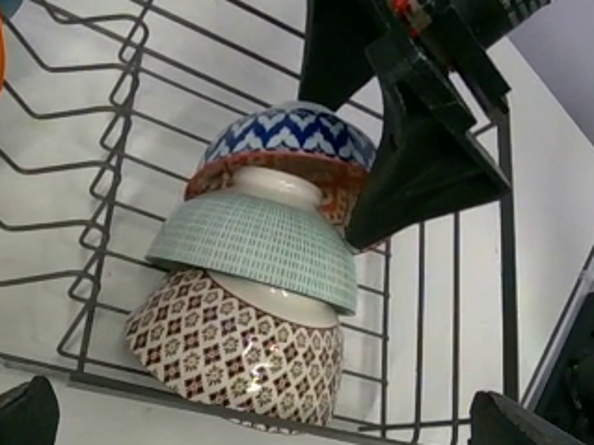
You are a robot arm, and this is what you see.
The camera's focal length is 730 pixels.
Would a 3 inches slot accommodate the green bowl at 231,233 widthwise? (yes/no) yes
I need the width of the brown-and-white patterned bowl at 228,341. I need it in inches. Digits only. 2.2
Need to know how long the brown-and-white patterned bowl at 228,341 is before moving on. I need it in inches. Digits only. 4.1
